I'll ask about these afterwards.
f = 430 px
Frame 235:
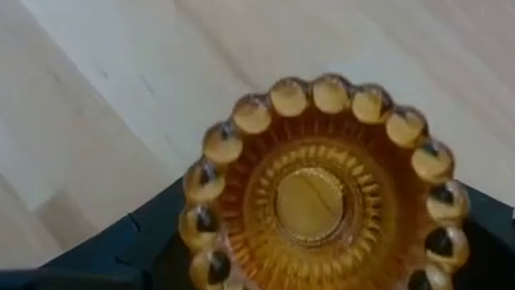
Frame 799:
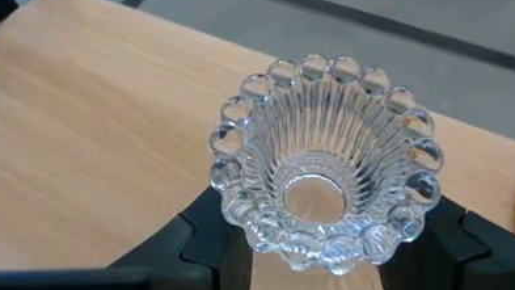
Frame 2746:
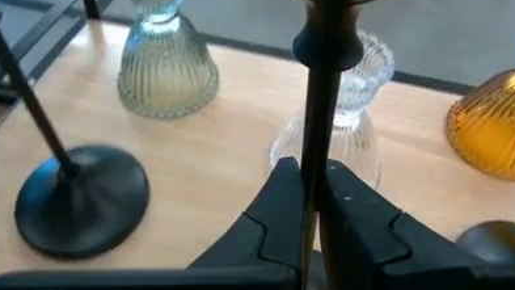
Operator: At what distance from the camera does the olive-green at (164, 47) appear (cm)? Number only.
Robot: 25.9
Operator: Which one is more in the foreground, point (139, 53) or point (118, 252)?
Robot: point (118, 252)
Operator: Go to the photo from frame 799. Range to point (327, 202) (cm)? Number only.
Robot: 9.7
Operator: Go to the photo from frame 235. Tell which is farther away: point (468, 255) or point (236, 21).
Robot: point (236, 21)
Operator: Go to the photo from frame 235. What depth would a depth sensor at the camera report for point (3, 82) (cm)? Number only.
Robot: 15.1
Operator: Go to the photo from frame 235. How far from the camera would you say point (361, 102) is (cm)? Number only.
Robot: 7.5
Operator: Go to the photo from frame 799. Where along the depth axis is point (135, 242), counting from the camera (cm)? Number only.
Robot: 17.4
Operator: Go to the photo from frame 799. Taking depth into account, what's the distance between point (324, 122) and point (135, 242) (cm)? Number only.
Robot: 11.2
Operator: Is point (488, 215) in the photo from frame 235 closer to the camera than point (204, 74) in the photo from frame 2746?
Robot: Yes.
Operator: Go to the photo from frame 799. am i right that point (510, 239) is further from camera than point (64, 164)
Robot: No.
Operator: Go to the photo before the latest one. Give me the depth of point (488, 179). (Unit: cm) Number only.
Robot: 18.0
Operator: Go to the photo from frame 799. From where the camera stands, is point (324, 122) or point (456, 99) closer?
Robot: point (324, 122)
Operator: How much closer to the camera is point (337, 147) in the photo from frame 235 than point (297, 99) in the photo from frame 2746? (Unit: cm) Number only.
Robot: 21.2
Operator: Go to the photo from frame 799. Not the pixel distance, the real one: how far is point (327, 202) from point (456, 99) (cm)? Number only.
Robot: 147.5
